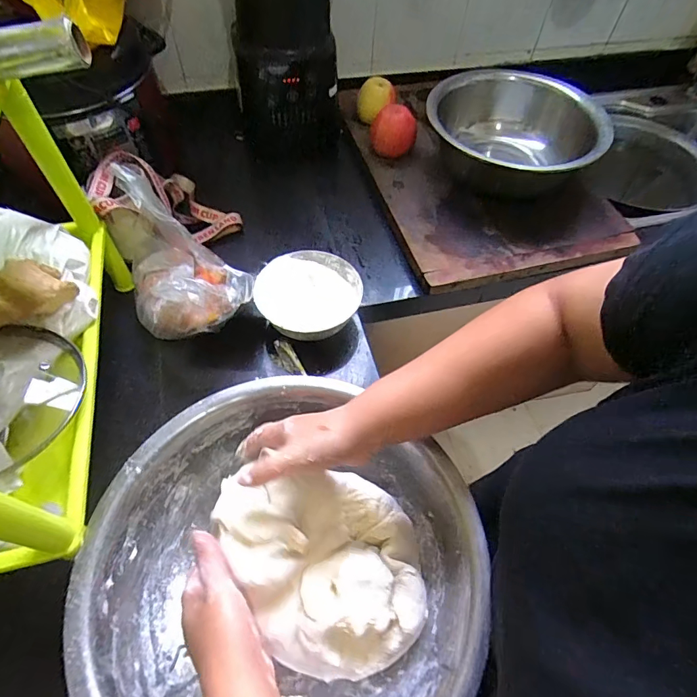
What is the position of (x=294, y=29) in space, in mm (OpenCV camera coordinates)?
(-86, -504, 669)

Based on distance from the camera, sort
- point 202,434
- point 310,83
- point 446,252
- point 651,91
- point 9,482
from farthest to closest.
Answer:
point 651,91 > point 310,83 > point 446,252 > point 202,434 > point 9,482

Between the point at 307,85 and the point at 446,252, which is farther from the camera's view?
the point at 307,85

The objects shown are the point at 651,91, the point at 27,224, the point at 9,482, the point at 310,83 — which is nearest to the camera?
the point at 9,482

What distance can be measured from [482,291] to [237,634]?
1.856ft

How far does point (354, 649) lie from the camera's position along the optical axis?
36.7 centimetres

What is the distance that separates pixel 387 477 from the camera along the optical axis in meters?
0.486

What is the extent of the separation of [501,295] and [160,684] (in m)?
0.655

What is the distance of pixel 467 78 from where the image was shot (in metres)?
0.782

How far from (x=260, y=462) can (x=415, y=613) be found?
199 millimetres

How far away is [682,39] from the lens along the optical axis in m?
1.039

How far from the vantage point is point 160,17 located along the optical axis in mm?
769

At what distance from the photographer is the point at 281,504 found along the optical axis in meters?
0.390

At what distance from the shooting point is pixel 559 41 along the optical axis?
101.9cm

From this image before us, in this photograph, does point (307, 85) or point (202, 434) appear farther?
point (307, 85)

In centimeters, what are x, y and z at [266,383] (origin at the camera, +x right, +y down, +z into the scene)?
(-8.6, 3.7, 44.6)

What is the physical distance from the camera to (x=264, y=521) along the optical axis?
36.6 centimetres

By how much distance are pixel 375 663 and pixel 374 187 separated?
2.270ft

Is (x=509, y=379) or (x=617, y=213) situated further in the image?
(x=617, y=213)

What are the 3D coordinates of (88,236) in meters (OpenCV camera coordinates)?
(-0.339, -0.146, 0.552)

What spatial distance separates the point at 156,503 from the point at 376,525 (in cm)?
22.2

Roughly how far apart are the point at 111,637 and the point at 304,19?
0.834 metres

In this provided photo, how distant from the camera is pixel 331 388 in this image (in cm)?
45.5
